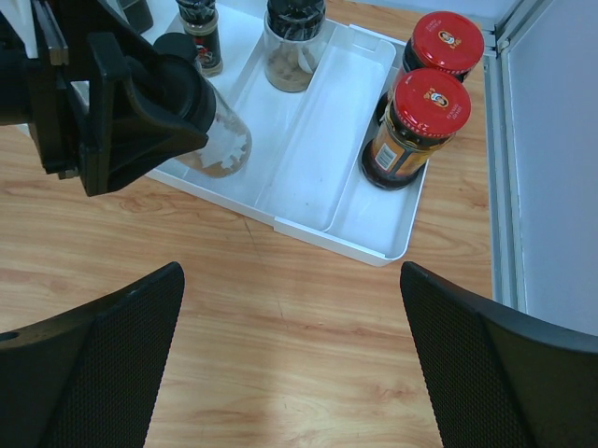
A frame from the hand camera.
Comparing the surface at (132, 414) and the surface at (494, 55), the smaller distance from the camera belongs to the surface at (132, 414).
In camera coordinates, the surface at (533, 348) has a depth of seven centimetres.
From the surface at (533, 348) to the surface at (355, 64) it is forty-six centimetres.
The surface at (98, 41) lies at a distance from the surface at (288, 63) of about twenty-eight centimetres.
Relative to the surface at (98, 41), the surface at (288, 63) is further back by twenty-five centimetres.
